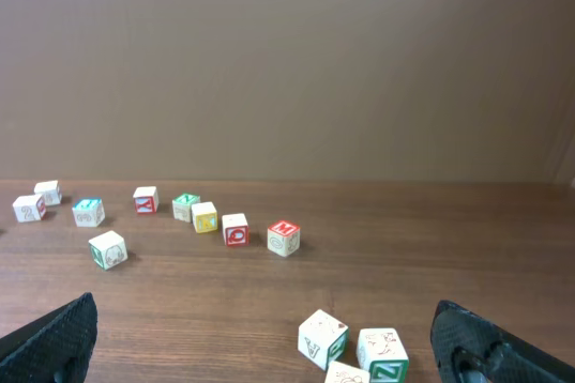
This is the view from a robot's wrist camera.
Tell me how wide the cat cube @ (323, 331) is.
=> 42 mm
Compute the depth of the cat cube @ (323, 331) in camera coordinates.
=> 289 mm
